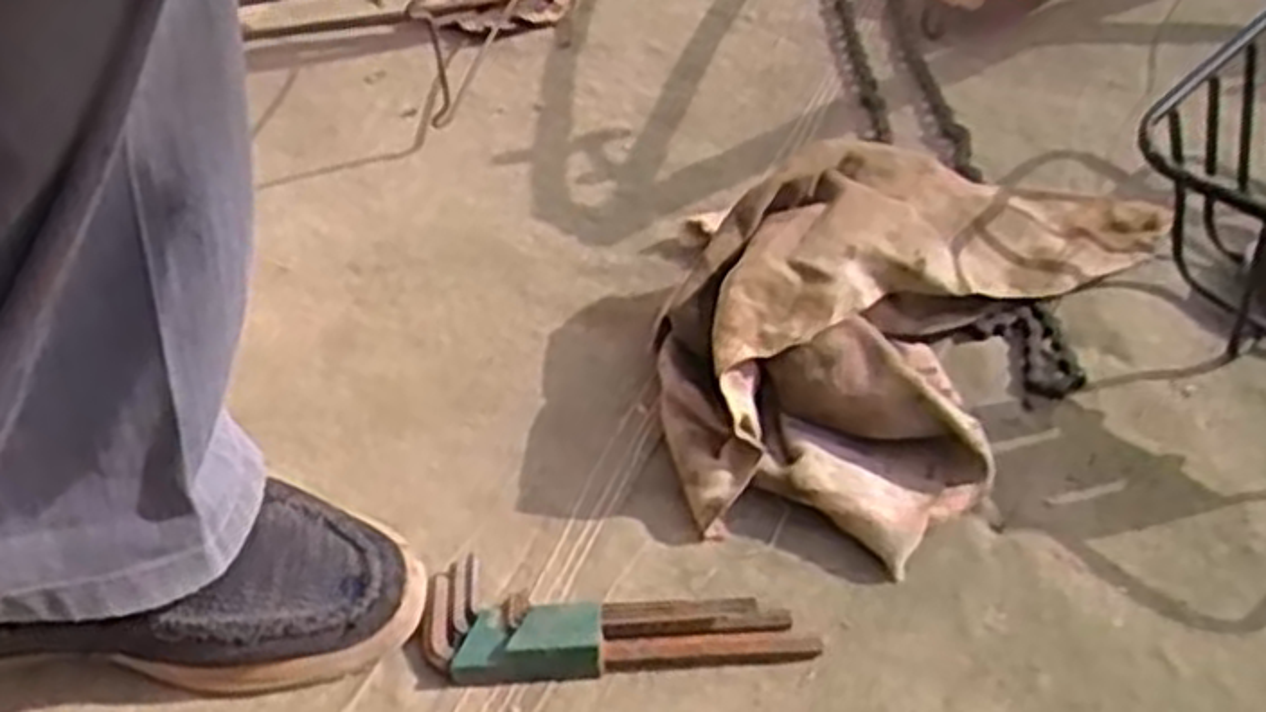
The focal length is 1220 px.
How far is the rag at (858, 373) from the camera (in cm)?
63.3
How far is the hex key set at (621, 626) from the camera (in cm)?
55.5
